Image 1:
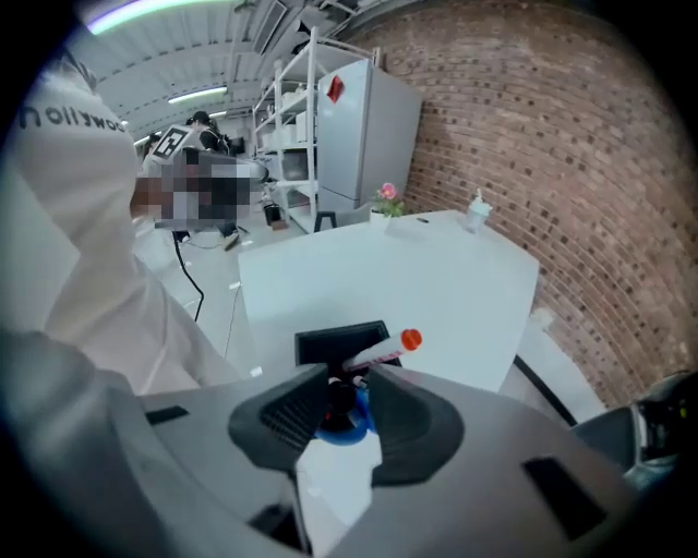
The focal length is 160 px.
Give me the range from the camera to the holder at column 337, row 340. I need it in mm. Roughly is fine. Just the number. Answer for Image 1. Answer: 158
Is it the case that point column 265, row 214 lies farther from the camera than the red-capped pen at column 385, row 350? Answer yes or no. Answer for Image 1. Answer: Yes
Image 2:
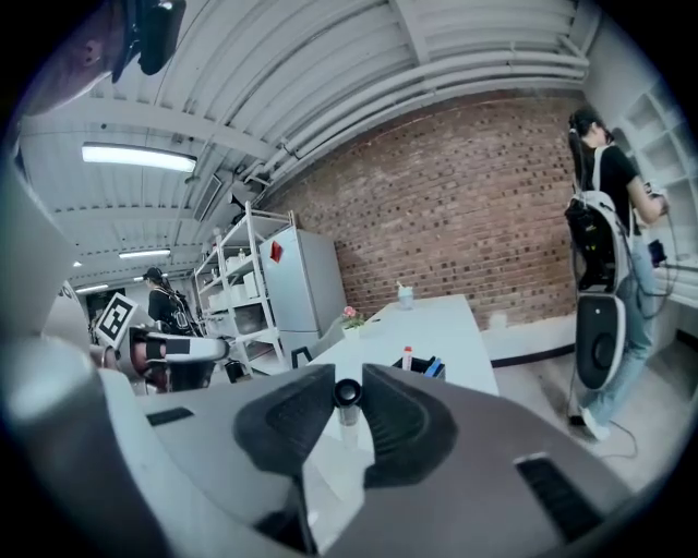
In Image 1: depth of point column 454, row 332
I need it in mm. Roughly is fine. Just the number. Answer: 289
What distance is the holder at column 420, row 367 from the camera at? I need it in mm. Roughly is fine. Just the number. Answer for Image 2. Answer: 267
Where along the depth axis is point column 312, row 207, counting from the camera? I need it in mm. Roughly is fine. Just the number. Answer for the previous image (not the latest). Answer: 1428
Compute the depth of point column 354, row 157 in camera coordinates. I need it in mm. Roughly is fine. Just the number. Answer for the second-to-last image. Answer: 838
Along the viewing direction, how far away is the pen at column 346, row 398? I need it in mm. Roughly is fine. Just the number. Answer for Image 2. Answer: 101
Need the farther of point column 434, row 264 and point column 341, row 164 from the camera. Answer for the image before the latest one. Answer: point column 341, row 164
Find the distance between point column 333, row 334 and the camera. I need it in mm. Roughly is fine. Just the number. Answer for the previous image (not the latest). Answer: 154
